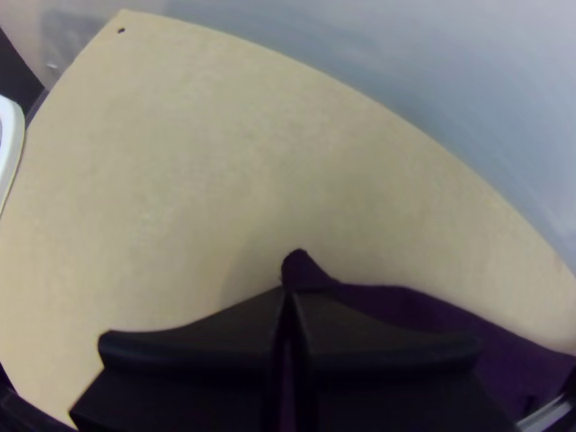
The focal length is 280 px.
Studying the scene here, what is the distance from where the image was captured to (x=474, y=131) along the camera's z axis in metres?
0.298

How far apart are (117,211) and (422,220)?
209 mm

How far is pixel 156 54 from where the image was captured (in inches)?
6.58

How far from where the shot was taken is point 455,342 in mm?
40

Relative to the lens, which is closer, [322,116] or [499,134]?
[322,116]

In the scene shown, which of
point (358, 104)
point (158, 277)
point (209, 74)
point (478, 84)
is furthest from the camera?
point (478, 84)

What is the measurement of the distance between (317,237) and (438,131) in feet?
0.927

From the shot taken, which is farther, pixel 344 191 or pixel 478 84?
pixel 478 84

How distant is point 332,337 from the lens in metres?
0.051

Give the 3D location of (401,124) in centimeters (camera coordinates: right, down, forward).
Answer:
(9.2, -7.5, 20.3)

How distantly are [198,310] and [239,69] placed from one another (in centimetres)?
16.5

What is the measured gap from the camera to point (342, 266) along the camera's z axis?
0.169 meters

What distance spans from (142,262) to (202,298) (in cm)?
4.0

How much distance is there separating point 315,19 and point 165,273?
0.299 m

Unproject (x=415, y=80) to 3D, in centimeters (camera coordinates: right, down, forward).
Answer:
(15.4, -16.5, 28.0)

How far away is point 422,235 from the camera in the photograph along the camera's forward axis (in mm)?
187

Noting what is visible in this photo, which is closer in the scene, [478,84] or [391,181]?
[391,181]

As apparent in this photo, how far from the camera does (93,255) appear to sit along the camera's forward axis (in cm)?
13.5

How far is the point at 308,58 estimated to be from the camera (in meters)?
0.316

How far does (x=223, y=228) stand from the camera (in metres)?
0.157

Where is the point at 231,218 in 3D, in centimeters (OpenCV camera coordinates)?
(-3.3, 0.1, 15.9)

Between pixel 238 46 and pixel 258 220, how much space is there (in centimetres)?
13.9

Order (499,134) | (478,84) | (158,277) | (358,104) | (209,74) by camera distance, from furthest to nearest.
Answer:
(499,134), (478,84), (358,104), (209,74), (158,277)
